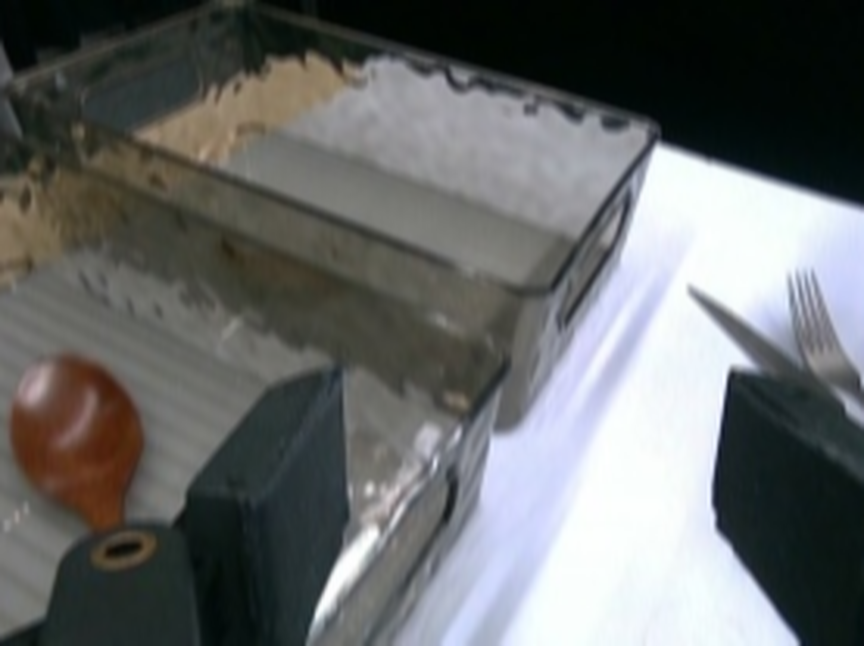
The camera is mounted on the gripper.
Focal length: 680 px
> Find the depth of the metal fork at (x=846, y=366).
Approximately 12.6in
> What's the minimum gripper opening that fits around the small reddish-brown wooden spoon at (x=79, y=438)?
Approximately 1.8in
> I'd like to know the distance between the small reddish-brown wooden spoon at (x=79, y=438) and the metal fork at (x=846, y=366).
Approximately 12.9in
